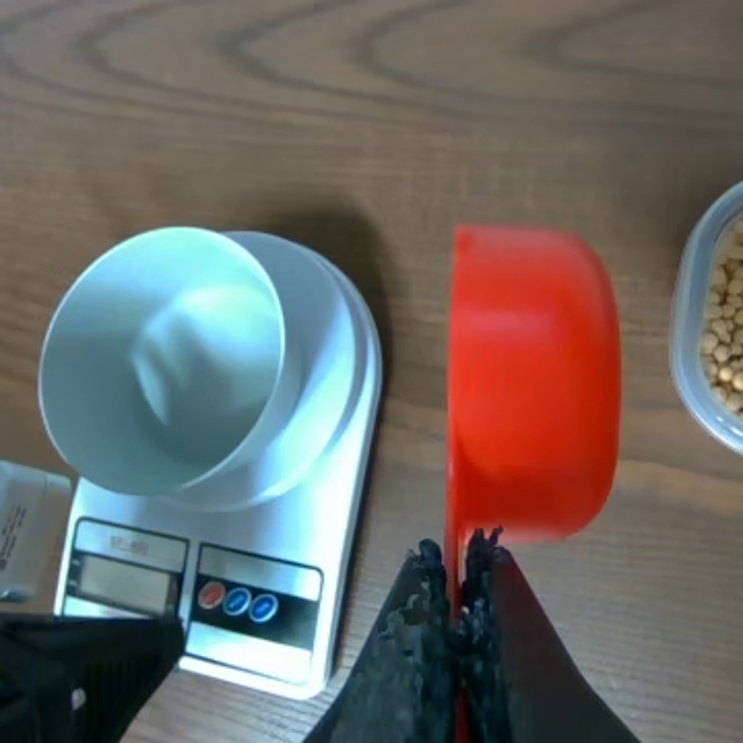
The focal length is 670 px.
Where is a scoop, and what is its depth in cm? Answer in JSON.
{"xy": [535, 329], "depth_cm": 10.4}
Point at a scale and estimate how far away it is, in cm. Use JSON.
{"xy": [236, 566], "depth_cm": 32.5}
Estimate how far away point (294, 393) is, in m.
0.303
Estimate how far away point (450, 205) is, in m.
0.369
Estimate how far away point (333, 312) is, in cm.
32.6
